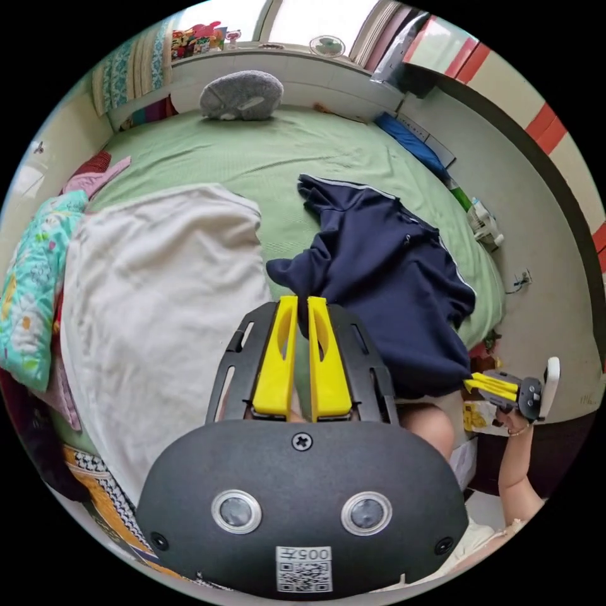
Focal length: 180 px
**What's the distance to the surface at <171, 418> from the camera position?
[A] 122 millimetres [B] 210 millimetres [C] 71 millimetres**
[A] 122 millimetres

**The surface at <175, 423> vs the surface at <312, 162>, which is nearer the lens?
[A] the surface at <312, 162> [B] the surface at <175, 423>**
[B] the surface at <175, 423>

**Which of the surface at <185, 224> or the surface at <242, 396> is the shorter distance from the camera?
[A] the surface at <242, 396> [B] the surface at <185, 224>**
[A] the surface at <242, 396>

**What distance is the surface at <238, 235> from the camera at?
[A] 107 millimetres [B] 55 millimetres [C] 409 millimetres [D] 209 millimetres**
[D] 209 millimetres

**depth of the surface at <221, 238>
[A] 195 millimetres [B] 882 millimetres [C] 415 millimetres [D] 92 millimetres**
[A] 195 millimetres

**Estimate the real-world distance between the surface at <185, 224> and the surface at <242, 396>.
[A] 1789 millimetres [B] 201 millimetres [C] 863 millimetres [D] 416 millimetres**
[B] 201 millimetres

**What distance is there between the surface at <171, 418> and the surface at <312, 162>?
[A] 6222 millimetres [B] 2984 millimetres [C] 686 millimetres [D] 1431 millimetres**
[C] 686 millimetres

